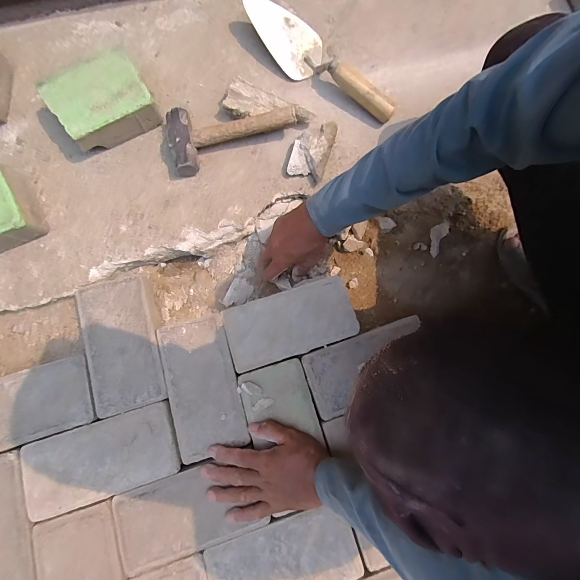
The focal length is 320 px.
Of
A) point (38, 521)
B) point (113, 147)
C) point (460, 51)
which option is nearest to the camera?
point (38, 521)

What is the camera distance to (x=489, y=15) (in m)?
0.625

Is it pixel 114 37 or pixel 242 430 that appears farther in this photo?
pixel 114 37

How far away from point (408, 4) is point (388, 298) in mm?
558

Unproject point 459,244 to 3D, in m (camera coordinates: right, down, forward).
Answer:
(0.332, -0.090, 0.618)

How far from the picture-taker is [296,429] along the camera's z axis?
481 mm

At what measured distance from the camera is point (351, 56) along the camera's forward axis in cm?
58.2

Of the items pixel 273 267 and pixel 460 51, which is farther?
pixel 460 51

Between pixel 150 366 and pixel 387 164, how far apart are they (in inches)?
17.40

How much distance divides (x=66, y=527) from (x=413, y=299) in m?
0.651

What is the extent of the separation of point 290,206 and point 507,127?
355mm

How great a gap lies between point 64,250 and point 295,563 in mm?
593

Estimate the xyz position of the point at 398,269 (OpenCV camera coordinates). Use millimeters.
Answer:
(209, -40, 606)

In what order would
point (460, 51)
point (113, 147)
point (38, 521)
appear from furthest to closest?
1. point (460, 51)
2. point (113, 147)
3. point (38, 521)

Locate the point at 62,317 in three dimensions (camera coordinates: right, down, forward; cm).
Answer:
(-39.7, 4.7, 55.1)

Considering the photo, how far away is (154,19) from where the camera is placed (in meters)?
0.549

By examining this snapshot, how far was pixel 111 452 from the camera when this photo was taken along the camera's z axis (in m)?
0.460

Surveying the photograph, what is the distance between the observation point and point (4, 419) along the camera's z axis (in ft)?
1.533

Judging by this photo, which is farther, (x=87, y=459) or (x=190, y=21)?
(x=190, y=21)

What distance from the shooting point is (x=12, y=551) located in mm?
432

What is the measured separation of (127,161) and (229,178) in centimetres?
17.4

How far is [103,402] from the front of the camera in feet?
1.570

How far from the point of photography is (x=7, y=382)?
479 mm
